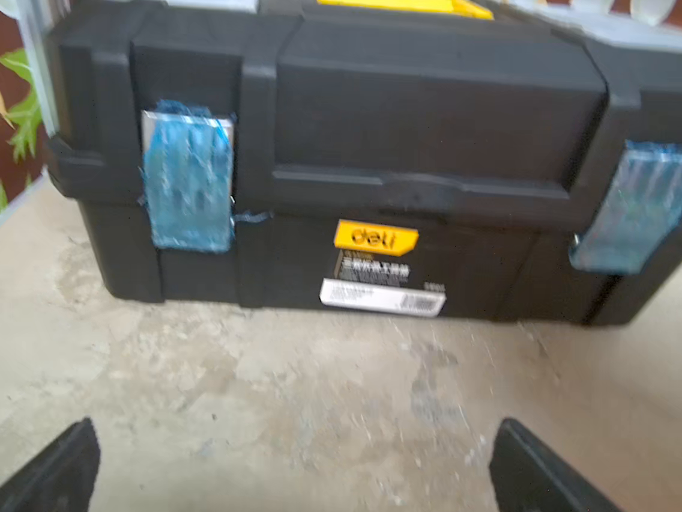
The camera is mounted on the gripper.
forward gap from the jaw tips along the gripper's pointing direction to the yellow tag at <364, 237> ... 153 millimeters
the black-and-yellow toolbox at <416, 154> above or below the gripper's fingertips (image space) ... above
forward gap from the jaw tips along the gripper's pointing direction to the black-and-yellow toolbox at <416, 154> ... 147 millimeters
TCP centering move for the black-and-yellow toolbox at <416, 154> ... right 64 millimeters, up 17 millimeters
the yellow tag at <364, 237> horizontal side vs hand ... right
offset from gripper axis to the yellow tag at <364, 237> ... right 40 millimeters, down 35 millimeters
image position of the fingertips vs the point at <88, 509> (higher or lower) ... higher
